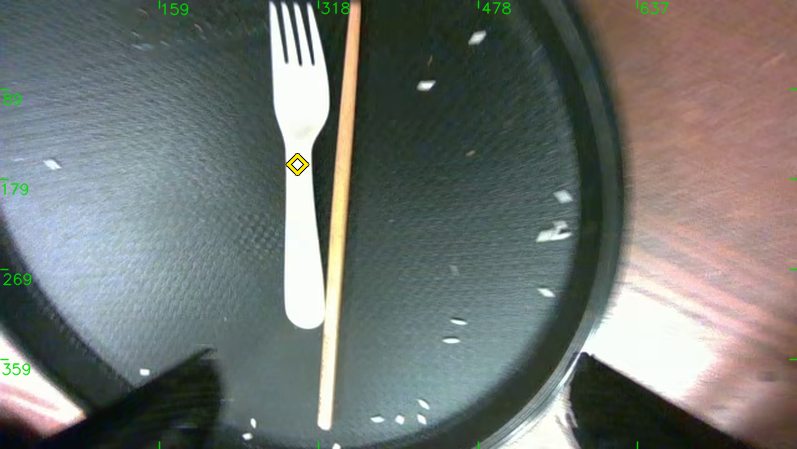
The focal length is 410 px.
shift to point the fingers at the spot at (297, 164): Left by 4.9 cm and up by 1.5 cm.
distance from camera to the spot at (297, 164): 19.9 cm.
